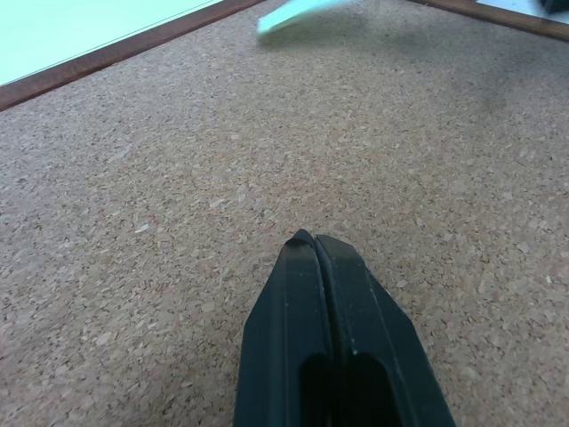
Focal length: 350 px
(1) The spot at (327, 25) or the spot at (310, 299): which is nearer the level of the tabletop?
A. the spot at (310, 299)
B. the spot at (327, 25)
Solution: B. the spot at (327, 25)
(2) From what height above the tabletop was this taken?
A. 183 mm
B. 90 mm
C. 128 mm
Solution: B. 90 mm
